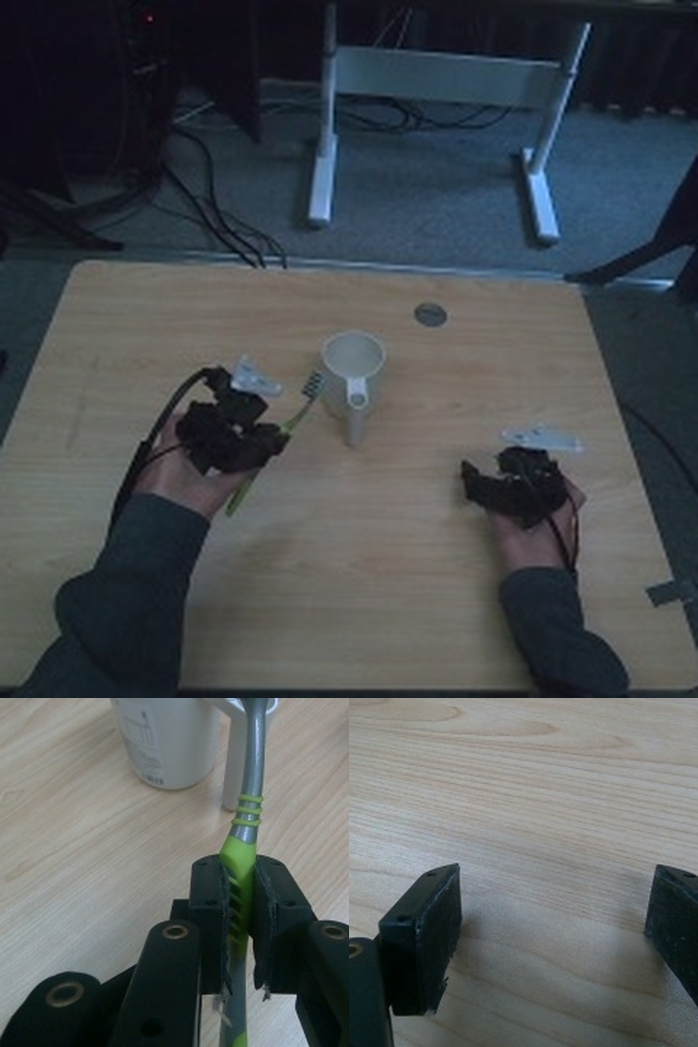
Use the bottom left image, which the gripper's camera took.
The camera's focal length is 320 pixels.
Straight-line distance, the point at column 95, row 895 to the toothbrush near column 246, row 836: 15.2 cm.
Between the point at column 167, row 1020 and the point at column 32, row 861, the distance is 21.4 cm.
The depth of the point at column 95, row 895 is 22.5 cm.
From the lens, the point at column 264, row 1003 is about 19.3 cm away.
